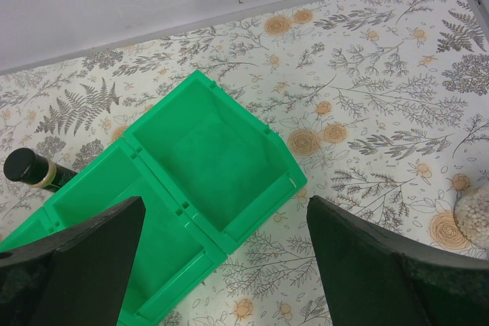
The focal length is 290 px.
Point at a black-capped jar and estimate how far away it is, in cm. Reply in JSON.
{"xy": [29, 169], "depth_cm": 32.8}
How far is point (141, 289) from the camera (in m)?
0.357
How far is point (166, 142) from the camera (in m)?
0.392
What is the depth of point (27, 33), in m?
0.509
